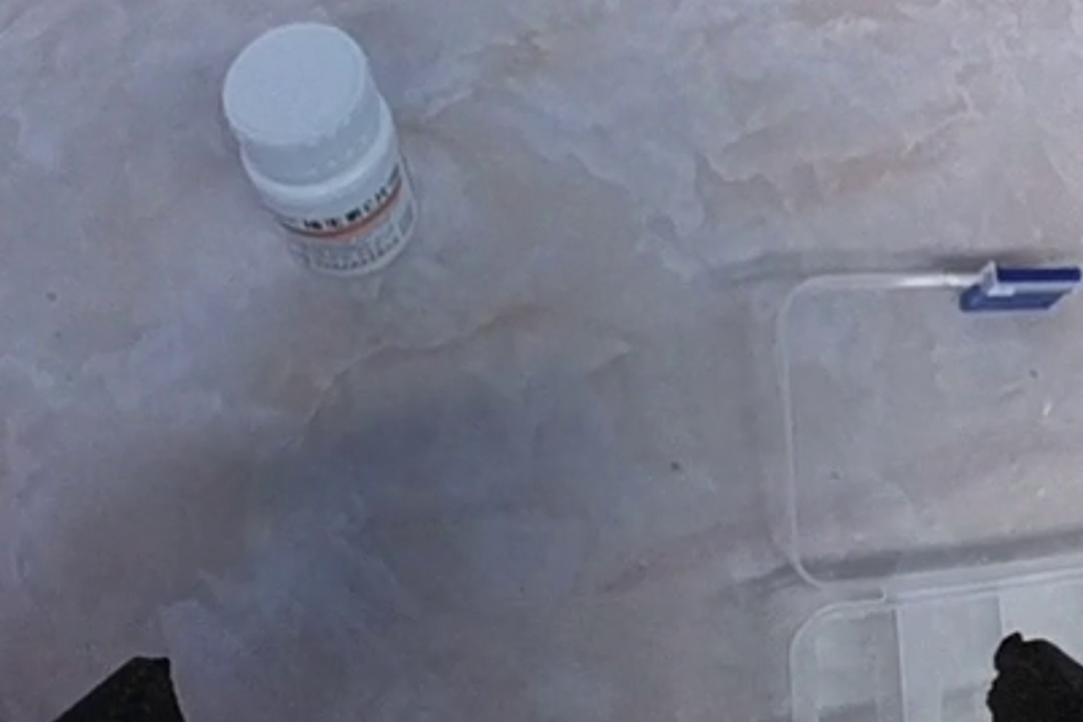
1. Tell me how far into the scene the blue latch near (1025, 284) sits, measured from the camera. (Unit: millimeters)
201 mm
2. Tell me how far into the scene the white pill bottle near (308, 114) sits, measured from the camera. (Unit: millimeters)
171 mm
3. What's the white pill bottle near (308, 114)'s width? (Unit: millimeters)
32 mm
